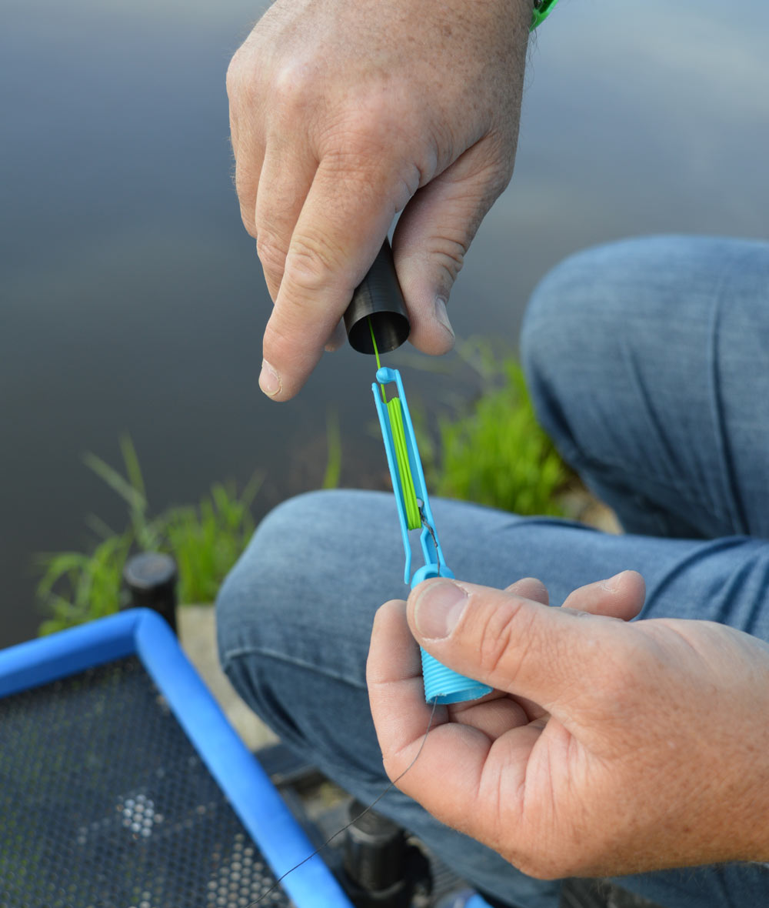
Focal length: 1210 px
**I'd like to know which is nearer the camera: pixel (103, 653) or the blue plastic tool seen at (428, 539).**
The nearer one is the blue plastic tool seen at (428, 539).

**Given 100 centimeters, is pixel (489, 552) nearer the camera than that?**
Yes

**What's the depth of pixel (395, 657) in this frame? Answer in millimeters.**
About 435 millimeters from the camera.

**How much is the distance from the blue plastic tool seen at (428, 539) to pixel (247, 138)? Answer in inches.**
That's roughly 6.6 inches.

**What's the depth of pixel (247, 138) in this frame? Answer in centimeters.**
Pixel (247, 138) sits about 46.2 centimeters away.

